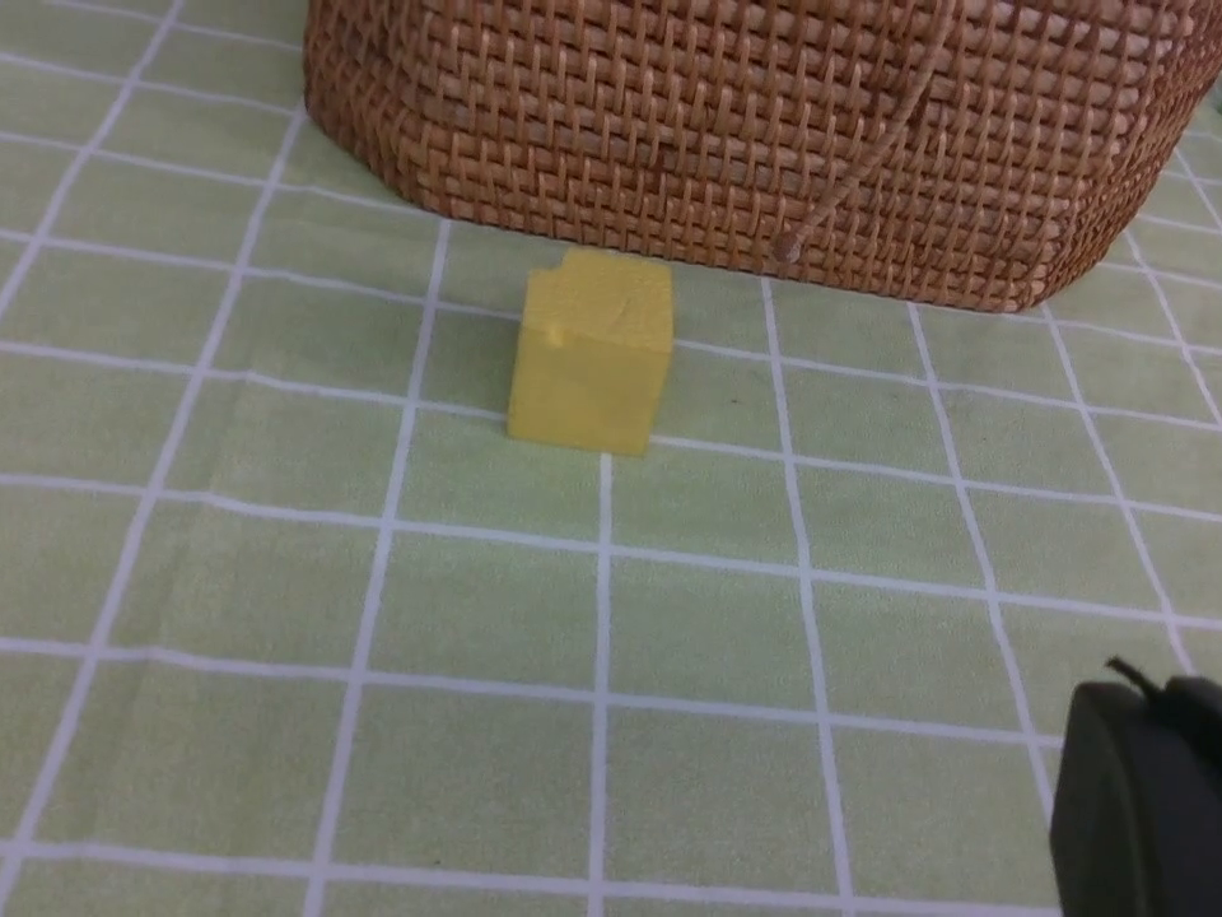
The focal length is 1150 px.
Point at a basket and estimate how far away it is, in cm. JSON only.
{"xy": [768, 126], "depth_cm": 31.4}
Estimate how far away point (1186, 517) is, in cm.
34.5
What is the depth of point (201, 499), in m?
0.24
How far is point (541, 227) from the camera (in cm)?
34.0
